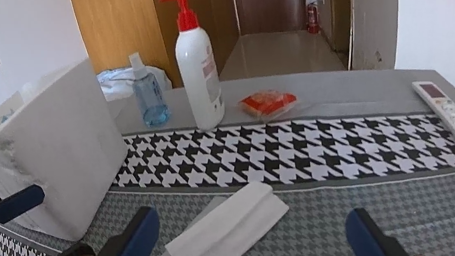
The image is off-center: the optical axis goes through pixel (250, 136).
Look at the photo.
1. Tell me the x, y and z of the red snack packet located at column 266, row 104 as seen from the camera, in centimeters, with x right, y up, z forward.
(2.1, 5.2, 36.6)
2. How is the smooth white pump bottle positioned relative to the camera? Give its x, y, z in centimeters, where the axes are x right, y up, z forward.
(-7.3, 10.4, 31.0)
